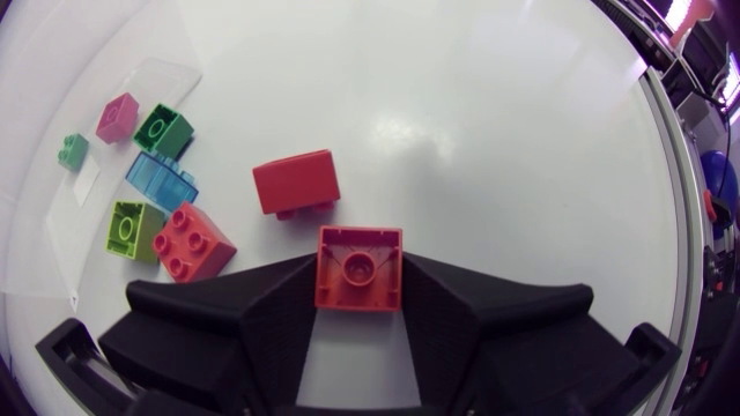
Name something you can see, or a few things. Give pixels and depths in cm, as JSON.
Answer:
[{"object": "coral", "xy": [194, 242], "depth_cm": 10.1}, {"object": "red duplo brick", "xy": [360, 257], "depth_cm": 9.5}, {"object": "green brick", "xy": [162, 127], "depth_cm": 12.5}]

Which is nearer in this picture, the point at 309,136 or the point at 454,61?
the point at 309,136

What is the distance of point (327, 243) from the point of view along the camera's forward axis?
10.0 centimetres

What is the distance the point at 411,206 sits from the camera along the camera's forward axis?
12.5 cm

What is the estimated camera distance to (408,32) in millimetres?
179

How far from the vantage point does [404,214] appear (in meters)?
0.12

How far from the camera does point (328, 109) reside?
5.87 inches

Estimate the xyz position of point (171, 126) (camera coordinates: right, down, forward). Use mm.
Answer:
(-110, -37, 123)

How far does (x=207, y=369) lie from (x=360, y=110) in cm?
14.2

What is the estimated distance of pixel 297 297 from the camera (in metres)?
0.07

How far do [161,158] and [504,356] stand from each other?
0.16 m

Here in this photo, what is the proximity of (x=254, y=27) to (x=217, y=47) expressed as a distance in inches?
1.51

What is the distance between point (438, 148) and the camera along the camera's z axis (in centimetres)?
13.8

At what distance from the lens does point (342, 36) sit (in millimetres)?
178

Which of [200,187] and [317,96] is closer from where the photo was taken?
[200,187]

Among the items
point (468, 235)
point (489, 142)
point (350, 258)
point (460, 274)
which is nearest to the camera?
point (460, 274)

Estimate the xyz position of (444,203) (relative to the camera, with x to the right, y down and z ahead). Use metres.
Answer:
(0.042, 0.008, 0.125)
